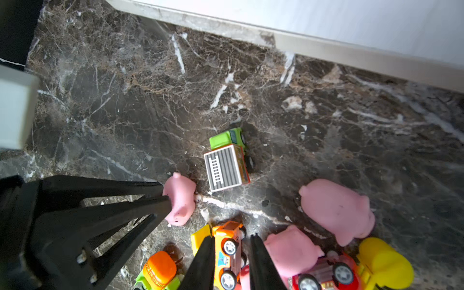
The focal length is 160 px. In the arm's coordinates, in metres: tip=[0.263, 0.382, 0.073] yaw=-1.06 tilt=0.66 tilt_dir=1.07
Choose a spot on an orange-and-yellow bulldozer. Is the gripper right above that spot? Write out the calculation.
Orange-and-yellow bulldozer: at (227, 238)
Where the gripper would land: (255, 213)
Gap right in the image ≈ -0.016 m
Gap up in the image ≈ -0.013 m
Image right, in the arm's axes = (cos(yaw), sin(yaw)) = (cos(-1.06), sin(-1.06)) = (0.489, -0.872)
Image up, in the arm's axes = (-sin(yaw), cos(yaw)) = (0.872, 0.489)
Move = gap right × image right + gap up × image up = -0.016 × (0.489, -0.872) + (-0.013) × (0.872, 0.489) = (-0.019, 0.008) m
Goal = tip + move = (0.263, 0.382) + (-0.019, 0.008) = (0.244, 0.390) m
Distance to move = √((-0.019)² + 0.008²) = 0.021 m
Lined up (within 0.02 m)? 0.021 ≥ 0.02, so no
